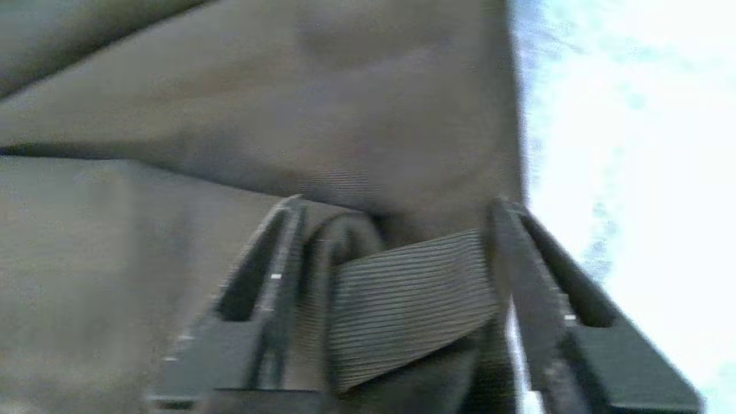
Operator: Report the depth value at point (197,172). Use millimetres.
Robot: 143 mm.
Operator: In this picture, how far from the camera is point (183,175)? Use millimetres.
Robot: 144 mm.
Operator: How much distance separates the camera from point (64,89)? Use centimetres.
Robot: 13.4 cm.
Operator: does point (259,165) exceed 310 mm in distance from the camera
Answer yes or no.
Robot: No.
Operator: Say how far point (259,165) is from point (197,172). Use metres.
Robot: 0.028 m.
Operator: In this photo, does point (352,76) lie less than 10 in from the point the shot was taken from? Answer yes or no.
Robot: Yes.
